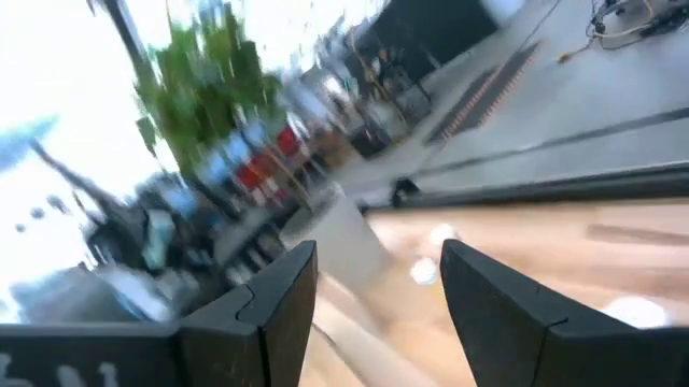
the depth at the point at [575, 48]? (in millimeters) That's 2786 millimeters.
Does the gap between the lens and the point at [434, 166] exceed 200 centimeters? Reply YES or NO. YES
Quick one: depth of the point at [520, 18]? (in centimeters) It's about 400.3 centimeters away.
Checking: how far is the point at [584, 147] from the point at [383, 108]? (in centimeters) Just about 251.2 centimeters.
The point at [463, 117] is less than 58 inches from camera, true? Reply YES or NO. NO
